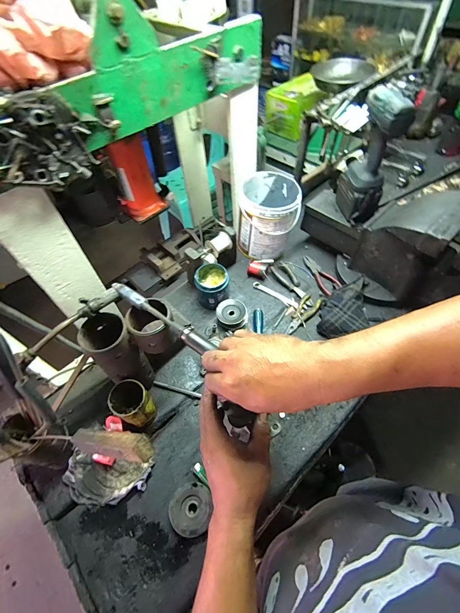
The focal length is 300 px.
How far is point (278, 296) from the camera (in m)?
0.877
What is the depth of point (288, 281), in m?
0.884
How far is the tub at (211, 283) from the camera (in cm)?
84.8
